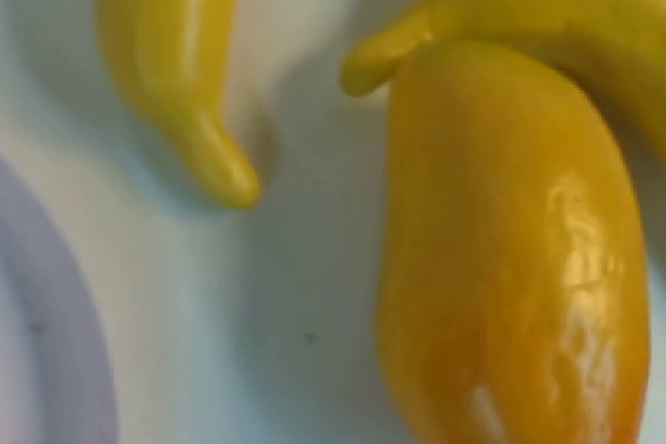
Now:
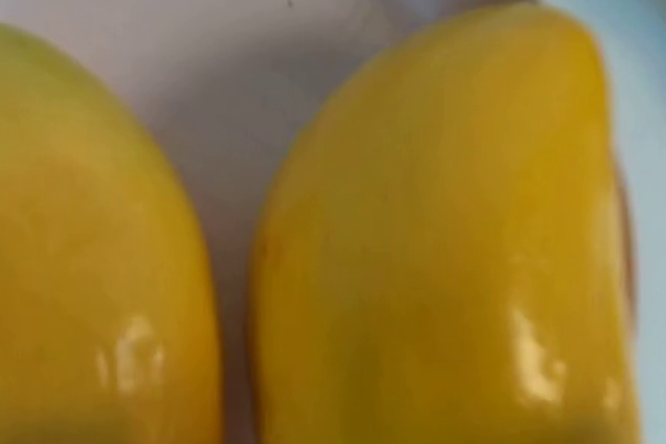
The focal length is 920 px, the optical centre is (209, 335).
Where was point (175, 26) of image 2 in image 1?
out of view
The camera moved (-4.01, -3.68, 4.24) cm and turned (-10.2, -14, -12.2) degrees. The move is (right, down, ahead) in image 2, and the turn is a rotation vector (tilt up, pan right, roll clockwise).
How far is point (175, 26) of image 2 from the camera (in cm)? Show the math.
Same point in image 1: out of view, so can't triangulate
Depth by eye ≈ 18.7 cm
